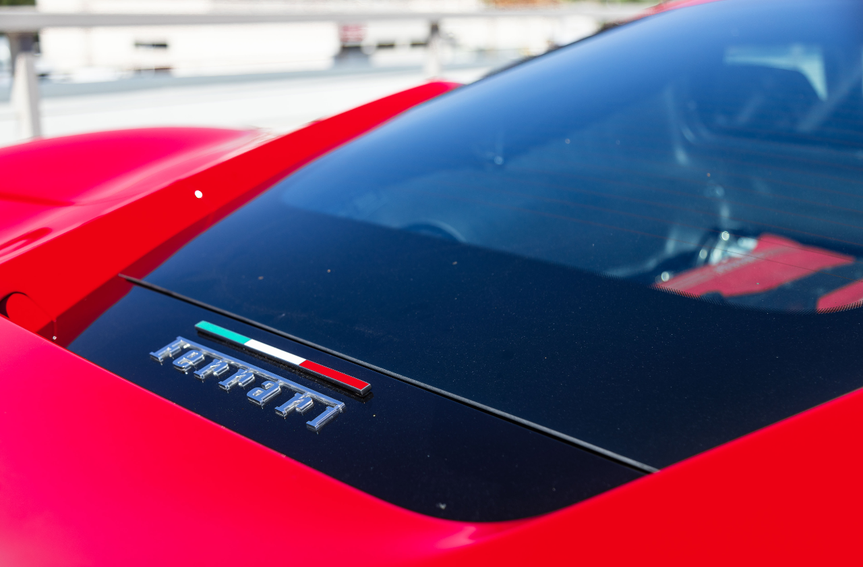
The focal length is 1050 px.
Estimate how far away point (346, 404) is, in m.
0.70
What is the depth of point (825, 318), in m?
0.72
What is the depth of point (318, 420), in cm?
68.6
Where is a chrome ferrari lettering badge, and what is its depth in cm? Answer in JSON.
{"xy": [245, 376], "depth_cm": 73.3}
